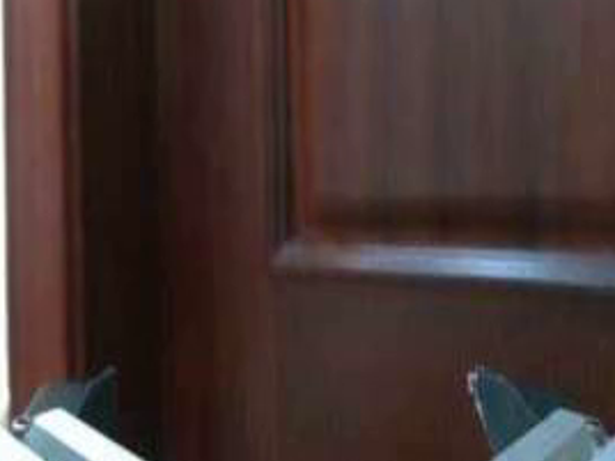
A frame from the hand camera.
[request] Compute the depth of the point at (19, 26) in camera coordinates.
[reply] 600 millimeters.
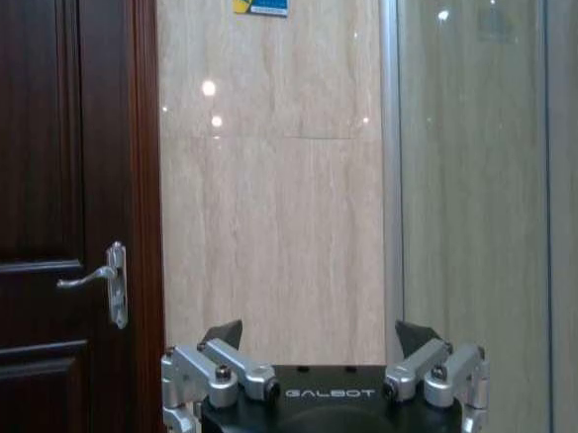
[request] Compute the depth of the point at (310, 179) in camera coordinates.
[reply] 752 millimeters.
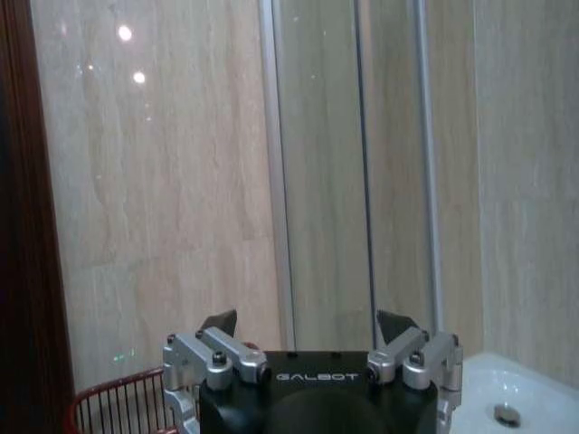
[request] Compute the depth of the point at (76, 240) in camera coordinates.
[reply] 666 millimeters.
